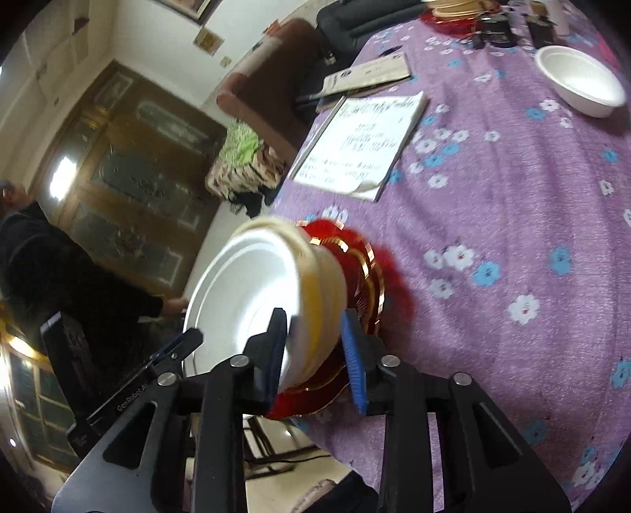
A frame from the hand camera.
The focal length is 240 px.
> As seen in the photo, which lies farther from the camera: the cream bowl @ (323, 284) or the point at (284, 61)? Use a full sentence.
From the camera's viewpoint, the farther of the cream bowl @ (323, 284) and the point at (284, 61) is the point at (284, 61).
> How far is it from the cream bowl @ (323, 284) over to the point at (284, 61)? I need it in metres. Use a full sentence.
A string stretched from the cream bowl @ (323, 284) to the point at (284, 61) would measure 1.552 m.
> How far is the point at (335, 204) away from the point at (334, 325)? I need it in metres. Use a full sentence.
In the real scene, the point at (335, 204) and the point at (334, 325) are separated by 0.188 m, point to point.
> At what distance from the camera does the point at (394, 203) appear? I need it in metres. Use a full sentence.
Relative to the camera, the point at (394, 203) sits at a depth of 0.239 m.
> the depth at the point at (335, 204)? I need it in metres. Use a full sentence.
The distance from the camera to the point at (335, 204) comes out to 0.302 m.
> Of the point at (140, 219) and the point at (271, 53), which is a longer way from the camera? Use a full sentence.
As for the point at (140, 219) and the point at (271, 53), the farther away is the point at (140, 219).
